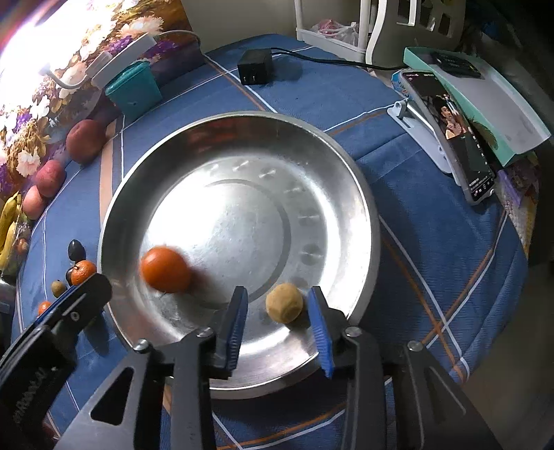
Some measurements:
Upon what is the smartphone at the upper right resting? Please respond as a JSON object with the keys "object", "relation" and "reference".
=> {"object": "smartphone", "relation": "on", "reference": "white stand"}
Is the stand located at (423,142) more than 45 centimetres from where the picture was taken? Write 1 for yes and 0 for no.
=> 0
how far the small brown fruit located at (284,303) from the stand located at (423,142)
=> 23.4 centimetres
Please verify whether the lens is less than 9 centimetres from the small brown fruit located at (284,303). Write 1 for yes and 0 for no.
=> 0
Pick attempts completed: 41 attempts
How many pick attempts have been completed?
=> 41 attempts
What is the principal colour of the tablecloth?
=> The tablecloth is principally blue.
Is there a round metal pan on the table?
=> Yes, a round metal pan is on the table.
